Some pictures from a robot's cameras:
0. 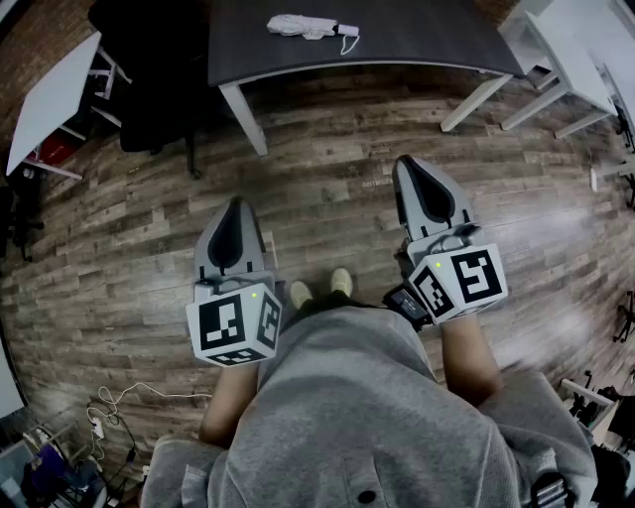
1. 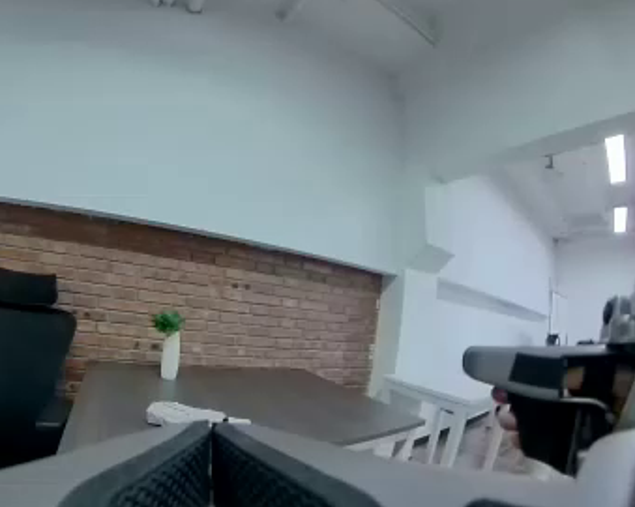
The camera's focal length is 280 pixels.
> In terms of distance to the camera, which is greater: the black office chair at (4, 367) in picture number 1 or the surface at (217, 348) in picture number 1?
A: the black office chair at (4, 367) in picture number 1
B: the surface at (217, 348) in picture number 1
B: the surface at (217, 348) in picture number 1
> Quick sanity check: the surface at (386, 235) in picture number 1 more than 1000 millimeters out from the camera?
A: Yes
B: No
A: Yes
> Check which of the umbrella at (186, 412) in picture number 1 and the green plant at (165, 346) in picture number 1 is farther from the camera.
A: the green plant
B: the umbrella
A: the green plant
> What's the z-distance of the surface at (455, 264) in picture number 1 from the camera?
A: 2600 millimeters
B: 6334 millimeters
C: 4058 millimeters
A: 2600 millimeters
